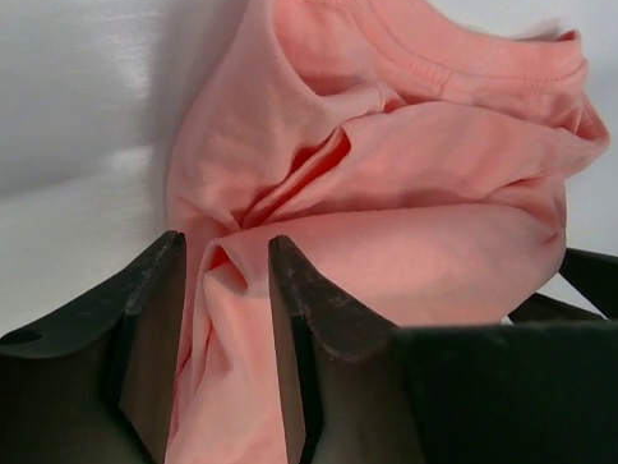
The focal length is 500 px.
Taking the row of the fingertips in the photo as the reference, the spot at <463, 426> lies below it.
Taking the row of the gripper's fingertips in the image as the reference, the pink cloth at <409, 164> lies above it.
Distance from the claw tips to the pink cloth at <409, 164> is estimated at 5 inches.
